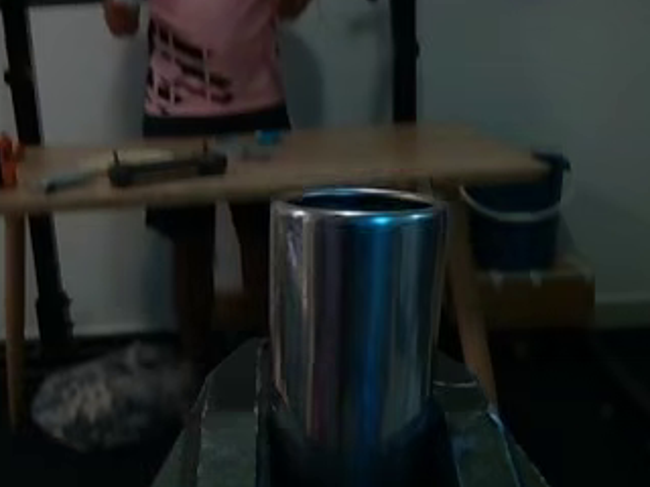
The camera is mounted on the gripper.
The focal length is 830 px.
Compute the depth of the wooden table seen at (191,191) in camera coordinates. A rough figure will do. From where the picture was taken, the wooden table seen at (191,191) is about 123 centimetres away.
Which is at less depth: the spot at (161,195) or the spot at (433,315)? In the depth comparison of the spot at (161,195) and the spot at (433,315), the closer one is the spot at (433,315).
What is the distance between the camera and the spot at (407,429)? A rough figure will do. From the viewpoint of this photo, the spot at (407,429) is 8 centimetres away.
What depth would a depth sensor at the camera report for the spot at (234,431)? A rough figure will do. The image puts the spot at (234,431) at a depth of 8 centimetres.
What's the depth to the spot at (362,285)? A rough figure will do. From the viewpoint of this photo, the spot at (362,285) is 7 centimetres away.
